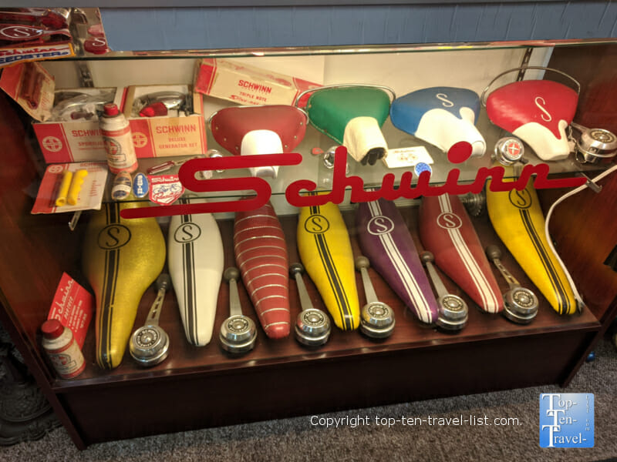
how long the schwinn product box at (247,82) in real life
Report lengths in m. close to 0.3m
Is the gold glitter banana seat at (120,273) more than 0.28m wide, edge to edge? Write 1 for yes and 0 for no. 0
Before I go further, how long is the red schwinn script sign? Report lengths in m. I'd guess 1.0m.
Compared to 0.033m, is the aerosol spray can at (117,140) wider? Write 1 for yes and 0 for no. 1
